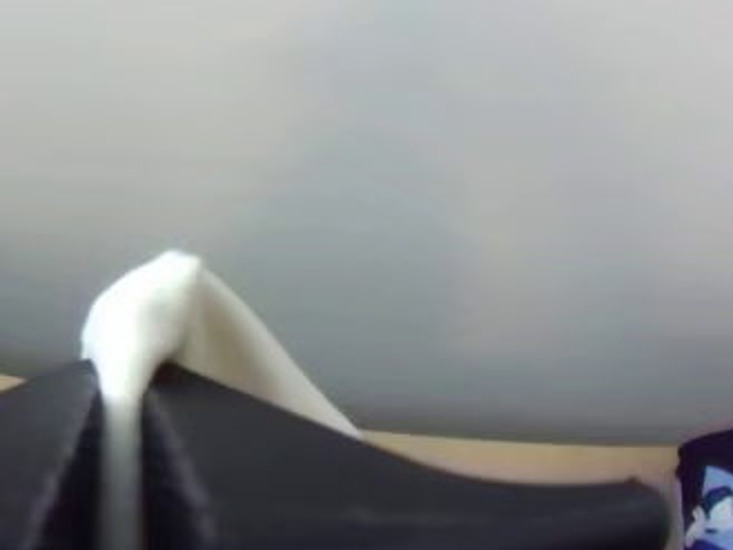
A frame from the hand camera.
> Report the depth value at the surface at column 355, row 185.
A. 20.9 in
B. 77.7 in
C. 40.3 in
A
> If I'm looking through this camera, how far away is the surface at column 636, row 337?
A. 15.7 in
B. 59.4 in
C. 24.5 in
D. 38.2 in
C
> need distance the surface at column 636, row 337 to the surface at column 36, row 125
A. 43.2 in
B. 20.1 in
B
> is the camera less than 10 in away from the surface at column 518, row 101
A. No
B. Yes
A
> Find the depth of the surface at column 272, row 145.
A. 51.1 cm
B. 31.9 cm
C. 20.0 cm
A
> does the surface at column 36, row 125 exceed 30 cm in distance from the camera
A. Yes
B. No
A
